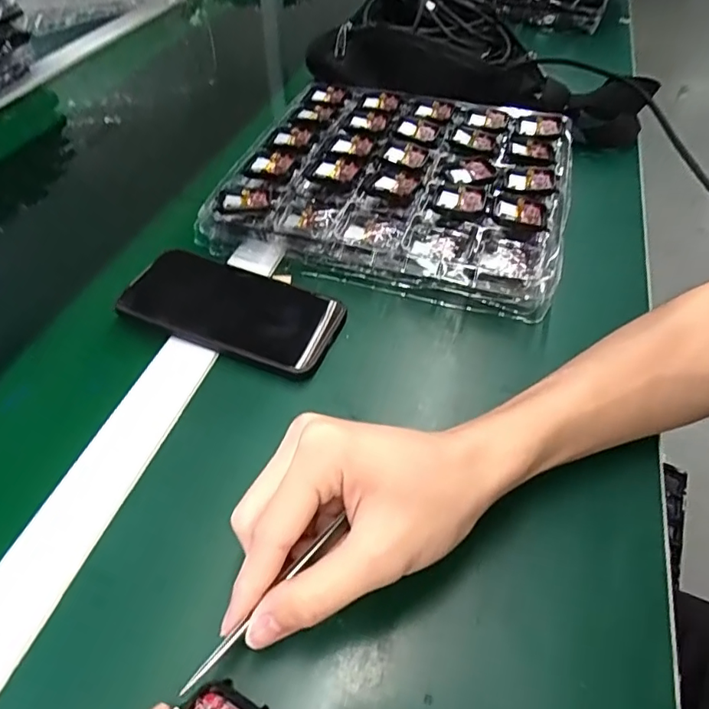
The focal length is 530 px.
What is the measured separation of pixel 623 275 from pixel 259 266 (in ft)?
1.816

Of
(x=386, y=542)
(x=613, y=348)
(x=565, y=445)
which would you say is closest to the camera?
(x=386, y=542)

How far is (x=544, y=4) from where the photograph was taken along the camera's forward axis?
0.785 meters

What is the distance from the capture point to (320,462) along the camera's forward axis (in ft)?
0.765

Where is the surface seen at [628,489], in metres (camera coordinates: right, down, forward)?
(0.163, 0.080, 0.316)

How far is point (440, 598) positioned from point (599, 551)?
0.100 m

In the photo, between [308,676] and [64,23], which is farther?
[64,23]

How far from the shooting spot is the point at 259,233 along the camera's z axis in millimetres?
439

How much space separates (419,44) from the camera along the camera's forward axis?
566mm

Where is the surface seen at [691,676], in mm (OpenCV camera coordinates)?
(260, 249, 412)

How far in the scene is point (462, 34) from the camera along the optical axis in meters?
0.568

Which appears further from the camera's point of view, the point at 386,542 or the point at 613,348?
the point at 613,348

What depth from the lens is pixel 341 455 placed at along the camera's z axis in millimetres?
233

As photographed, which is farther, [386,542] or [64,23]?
[64,23]

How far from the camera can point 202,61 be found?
3.556ft

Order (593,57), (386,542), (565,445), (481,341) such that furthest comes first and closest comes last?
(593,57), (481,341), (565,445), (386,542)

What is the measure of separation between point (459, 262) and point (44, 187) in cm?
65.6

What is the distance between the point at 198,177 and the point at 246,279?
70.8 centimetres

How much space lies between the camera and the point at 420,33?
56.6cm

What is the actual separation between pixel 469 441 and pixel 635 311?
652mm

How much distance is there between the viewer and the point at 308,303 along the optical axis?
414 millimetres

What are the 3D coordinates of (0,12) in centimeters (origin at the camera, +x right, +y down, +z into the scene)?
(-43.6, -42.1, 65.7)

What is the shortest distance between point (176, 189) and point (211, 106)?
0.228 meters
